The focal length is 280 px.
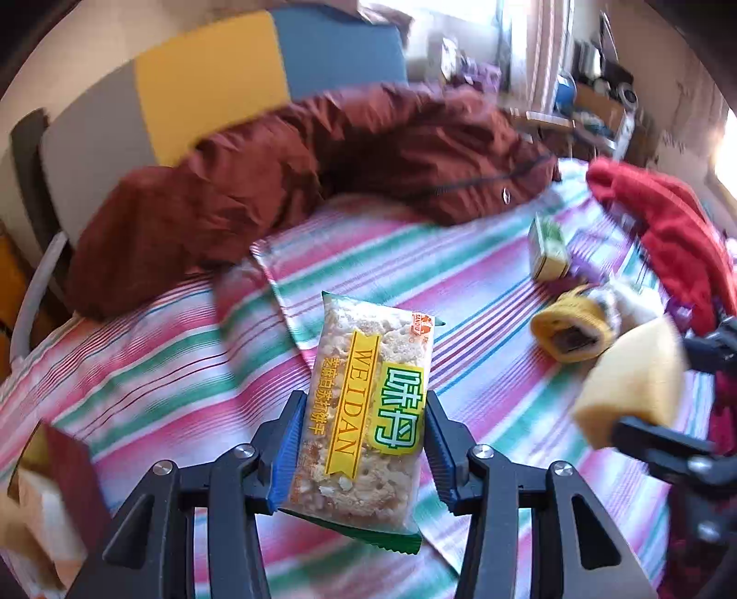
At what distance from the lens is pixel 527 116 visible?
1.983 ft

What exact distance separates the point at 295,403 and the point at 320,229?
0.195 metres

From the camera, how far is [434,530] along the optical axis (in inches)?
4.71

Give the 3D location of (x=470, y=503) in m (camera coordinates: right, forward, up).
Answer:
(0.030, 0.063, -0.050)

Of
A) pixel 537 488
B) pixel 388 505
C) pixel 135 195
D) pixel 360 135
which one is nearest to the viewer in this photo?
pixel 537 488

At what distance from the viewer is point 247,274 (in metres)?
0.225

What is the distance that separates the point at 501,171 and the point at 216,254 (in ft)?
1.084

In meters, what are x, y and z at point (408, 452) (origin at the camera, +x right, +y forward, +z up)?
(0.017, 0.096, -0.048)

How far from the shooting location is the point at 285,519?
0.419ft

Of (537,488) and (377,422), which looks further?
(377,422)

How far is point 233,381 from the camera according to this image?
183 mm

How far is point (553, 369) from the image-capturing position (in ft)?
0.574

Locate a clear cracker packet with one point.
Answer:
(369,406)

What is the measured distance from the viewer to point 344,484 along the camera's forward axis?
0.291 ft

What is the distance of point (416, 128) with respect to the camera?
24.9 centimetres

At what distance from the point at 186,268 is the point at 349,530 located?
21.7 cm

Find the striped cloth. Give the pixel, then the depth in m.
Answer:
[184, 368], 0.180 m

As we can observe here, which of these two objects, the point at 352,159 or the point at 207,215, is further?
the point at 352,159

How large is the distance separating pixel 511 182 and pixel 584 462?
314mm
